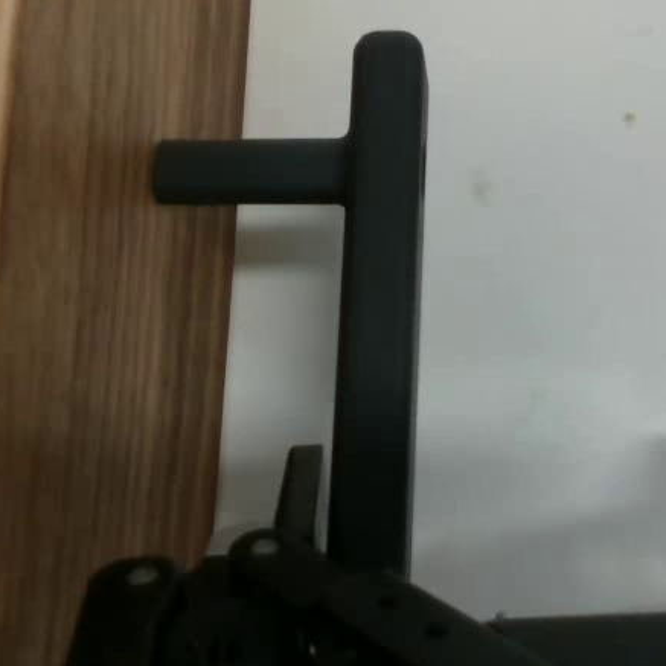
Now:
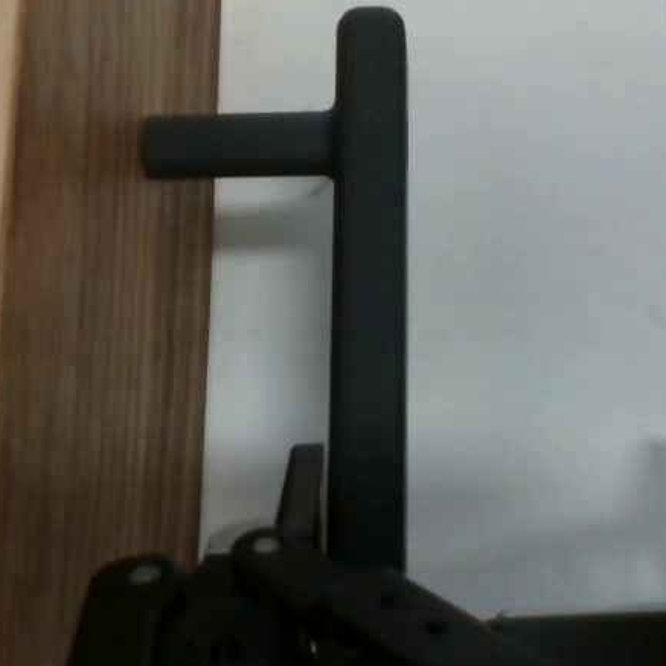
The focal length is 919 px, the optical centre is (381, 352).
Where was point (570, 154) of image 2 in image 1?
out of view
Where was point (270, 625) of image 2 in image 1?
moved
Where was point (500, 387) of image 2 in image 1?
out of view
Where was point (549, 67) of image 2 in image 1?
out of view
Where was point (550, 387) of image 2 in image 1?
out of view
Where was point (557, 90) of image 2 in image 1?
out of view
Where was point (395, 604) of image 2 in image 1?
on the gripper
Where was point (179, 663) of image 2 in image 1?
on the gripper
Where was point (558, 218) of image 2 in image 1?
out of view
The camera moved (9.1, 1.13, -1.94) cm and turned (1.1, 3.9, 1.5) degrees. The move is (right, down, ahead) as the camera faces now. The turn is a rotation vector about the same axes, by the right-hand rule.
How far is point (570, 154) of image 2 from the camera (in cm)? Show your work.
Match in image 1: out of view, so can't triangulate
Depth by eye ~ 25.4 cm
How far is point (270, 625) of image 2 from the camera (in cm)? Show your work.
Match in image 1: it moved, so can't triangulate
Depth by eye ~ 13.1 cm
